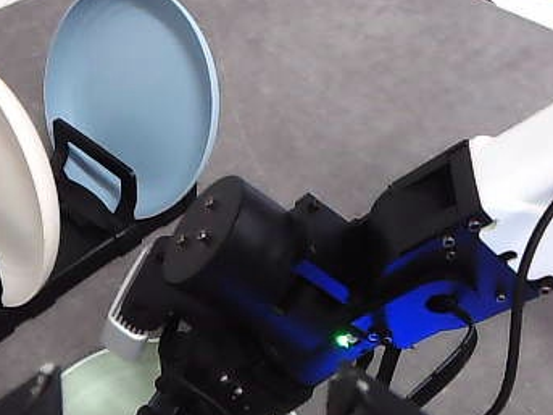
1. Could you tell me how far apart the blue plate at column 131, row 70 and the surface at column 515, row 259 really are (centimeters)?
39.8 cm
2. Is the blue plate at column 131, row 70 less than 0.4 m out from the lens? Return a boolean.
false
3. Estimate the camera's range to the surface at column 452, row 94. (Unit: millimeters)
839 mm
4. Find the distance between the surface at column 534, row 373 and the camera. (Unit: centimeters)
58.1 cm
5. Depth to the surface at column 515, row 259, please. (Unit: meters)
0.348 m
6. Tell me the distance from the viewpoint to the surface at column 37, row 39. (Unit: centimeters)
86.8 cm
